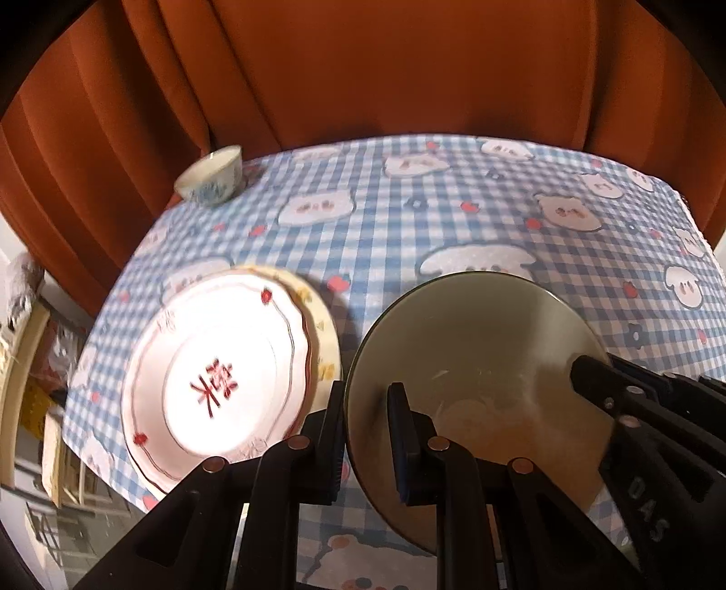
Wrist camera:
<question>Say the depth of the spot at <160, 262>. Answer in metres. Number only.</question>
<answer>0.338</answer>
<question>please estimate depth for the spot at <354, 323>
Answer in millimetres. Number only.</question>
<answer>230</answer>
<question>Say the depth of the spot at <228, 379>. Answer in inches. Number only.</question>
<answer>7.3</answer>
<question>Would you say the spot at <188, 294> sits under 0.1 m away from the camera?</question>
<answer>no</answer>
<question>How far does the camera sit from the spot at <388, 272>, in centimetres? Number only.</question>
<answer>25.5</answer>
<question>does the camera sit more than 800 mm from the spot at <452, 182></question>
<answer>no</answer>
